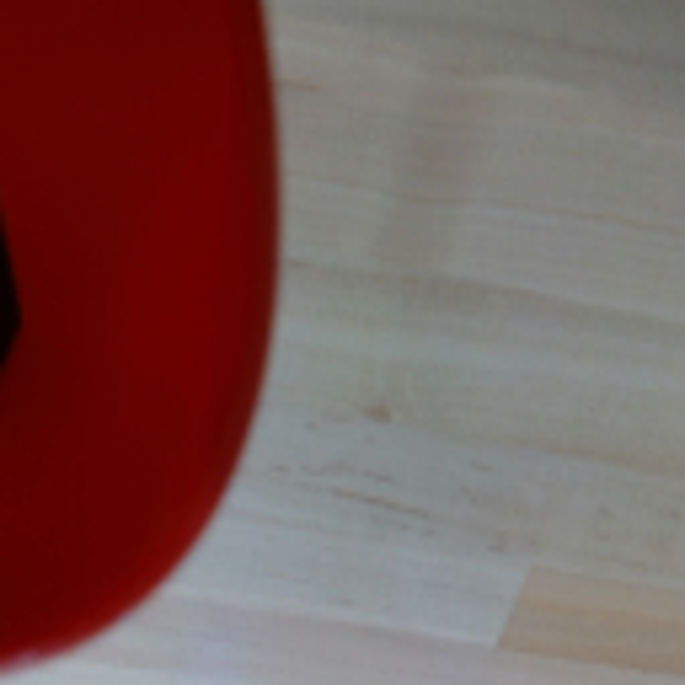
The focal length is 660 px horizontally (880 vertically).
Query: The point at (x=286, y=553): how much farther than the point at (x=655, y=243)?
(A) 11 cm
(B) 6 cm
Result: (B) 6 cm
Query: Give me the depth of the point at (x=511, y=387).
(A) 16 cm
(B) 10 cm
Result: (A) 16 cm
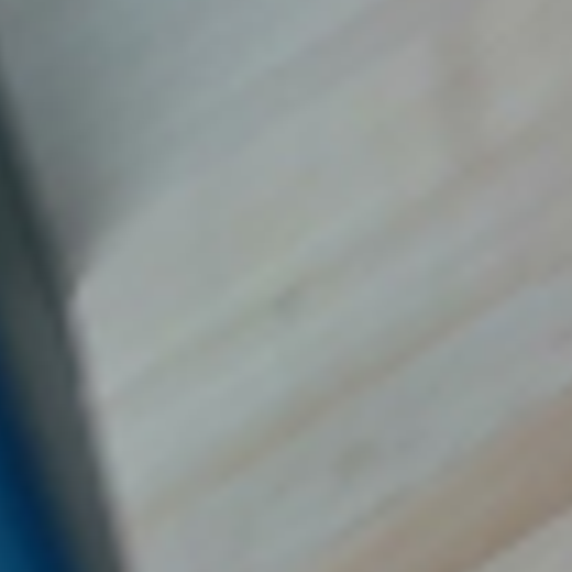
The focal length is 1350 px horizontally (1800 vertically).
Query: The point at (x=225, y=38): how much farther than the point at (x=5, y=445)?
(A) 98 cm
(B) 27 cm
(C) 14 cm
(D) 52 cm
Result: (C) 14 cm
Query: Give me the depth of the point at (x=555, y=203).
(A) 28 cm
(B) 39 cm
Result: (B) 39 cm
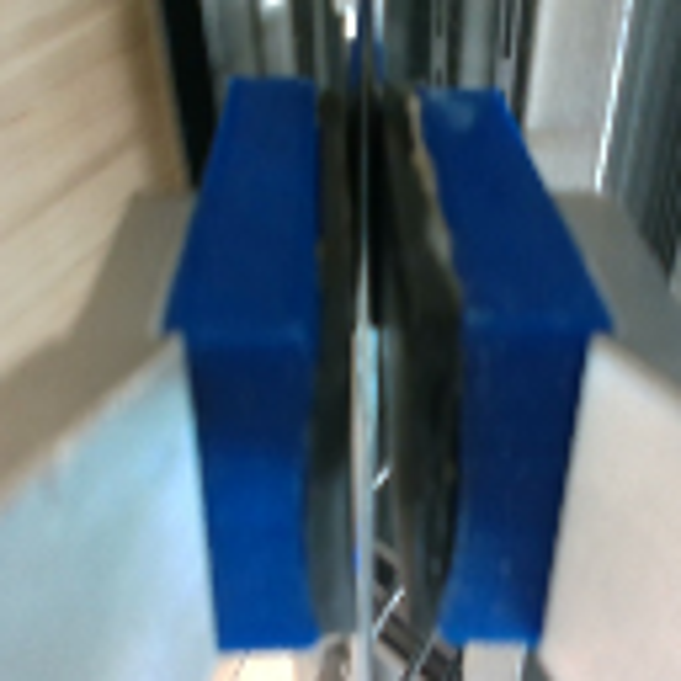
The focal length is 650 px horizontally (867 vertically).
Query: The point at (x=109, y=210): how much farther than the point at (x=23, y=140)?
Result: 2 cm
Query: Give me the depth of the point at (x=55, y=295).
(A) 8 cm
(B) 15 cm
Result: (B) 15 cm
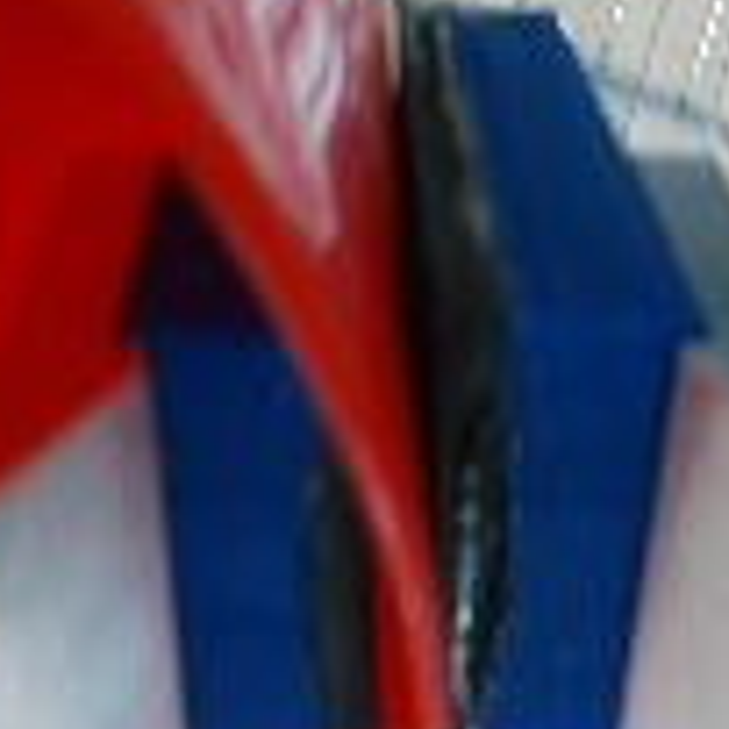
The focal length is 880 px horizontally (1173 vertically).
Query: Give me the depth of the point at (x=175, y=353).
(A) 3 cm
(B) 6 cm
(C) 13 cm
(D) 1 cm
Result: (B) 6 cm
